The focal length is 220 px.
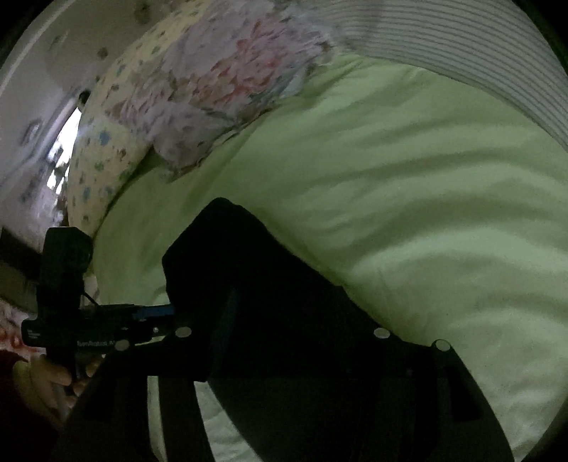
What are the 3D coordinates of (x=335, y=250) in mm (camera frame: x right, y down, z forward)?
(43, 12, 171)

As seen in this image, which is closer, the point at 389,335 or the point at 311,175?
the point at 389,335

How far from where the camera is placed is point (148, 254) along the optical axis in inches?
10.83

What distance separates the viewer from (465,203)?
126mm

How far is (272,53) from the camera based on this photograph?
256 millimetres

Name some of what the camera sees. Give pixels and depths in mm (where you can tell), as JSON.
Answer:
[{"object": "floral patterned pillow", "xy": [213, 85], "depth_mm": 269}, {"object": "white ribbed cover", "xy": [461, 50]}]

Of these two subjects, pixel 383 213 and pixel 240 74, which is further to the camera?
pixel 240 74

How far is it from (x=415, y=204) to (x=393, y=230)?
1.14 inches

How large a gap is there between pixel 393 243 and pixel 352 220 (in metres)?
0.040

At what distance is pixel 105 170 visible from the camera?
0.315m

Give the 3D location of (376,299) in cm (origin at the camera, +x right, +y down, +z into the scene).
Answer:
(6.7, 4.6, 14.1)

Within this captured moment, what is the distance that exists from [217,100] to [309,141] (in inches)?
7.16

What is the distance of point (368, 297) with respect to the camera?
0.475 feet

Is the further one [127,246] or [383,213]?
[127,246]

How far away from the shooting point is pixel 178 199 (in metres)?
0.292

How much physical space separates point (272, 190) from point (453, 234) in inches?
6.84

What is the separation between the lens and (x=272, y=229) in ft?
0.683

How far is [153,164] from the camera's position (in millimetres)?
361
